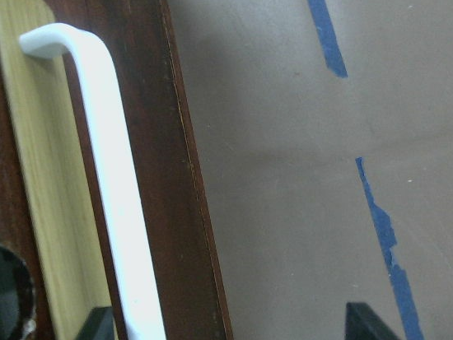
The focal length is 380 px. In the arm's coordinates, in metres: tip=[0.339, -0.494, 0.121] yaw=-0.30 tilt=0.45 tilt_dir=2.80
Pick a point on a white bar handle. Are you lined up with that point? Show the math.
White bar handle: at (49, 40)
Where the gripper would land: (291, 246)
Offset right in the picture: about -0.049 m
Offset up in the picture: about 0.109 m
Picture right, in the arm's axes = (cos(yaw), sin(yaw)) = (cos(-0.30), sin(-0.30)) = (0.955, -0.296)
Picture up, in the arm's axes = (-sin(yaw), cos(yaw)) = (0.296, 0.955)
Move = offset right * picture right + offset up * picture up = -0.049 * (0.955, -0.296) + 0.109 * (0.296, 0.955) = (-0.015, 0.119) m
New position = tip + move = (0.339, -0.494) + (-0.015, 0.119) = (0.324, -0.375) m
Length of the move = sqrt((-0.015)^2 + 0.119^2) = 0.120 m
Lined up (within 0.02 m)? 0.120 >= 0.02, so no
